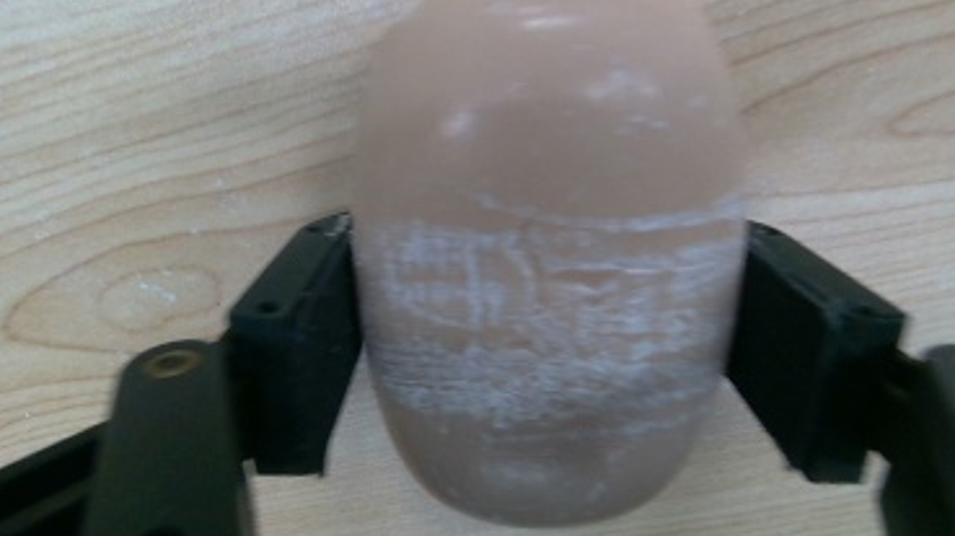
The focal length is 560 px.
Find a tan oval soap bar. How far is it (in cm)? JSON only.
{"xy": [549, 236], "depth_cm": 6.4}
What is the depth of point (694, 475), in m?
0.117
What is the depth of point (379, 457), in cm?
11.6
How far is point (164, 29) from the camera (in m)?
0.089
